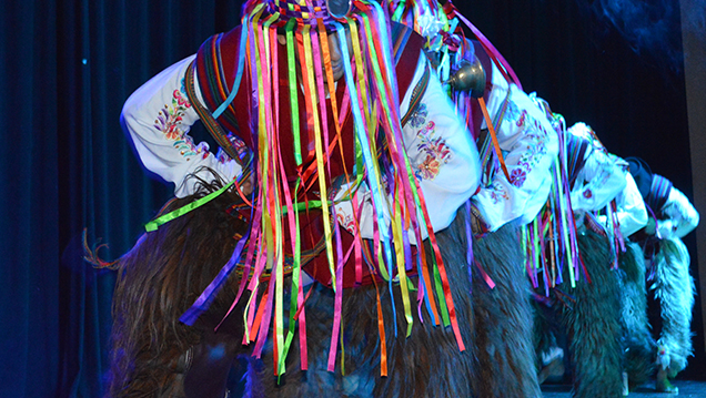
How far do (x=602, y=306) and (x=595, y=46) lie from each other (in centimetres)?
304

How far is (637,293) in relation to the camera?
384 centimetres

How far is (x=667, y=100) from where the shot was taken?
587 centimetres

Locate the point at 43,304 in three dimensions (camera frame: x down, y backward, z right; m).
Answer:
(0.41, -3.64, -1.20)

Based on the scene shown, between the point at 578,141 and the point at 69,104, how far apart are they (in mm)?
1955

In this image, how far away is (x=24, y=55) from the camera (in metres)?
3.57

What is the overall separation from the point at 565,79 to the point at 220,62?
14.4 feet

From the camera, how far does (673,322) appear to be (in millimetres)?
4560

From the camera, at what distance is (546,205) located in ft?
9.41

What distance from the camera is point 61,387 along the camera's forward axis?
3.61 m

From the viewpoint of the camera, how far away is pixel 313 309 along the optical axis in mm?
1861

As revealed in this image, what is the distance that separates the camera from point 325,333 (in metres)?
1.86

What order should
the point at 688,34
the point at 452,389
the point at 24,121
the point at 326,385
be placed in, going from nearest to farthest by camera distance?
the point at 452,389 < the point at 326,385 < the point at 24,121 < the point at 688,34

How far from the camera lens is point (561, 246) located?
9.77 feet

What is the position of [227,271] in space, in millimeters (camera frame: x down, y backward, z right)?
(133, -1731, -232)

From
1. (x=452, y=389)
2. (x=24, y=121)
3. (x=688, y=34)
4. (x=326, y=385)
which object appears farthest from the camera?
(x=688, y=34)

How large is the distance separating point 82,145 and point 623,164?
208cm

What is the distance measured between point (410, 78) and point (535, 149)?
0.47 m

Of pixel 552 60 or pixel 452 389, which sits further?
pixel 552 60

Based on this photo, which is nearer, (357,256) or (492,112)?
(357,256)

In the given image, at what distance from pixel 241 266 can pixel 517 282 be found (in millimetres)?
597

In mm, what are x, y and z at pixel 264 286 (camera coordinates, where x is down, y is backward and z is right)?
(165, -1766, -166)

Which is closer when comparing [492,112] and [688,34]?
[492,112]
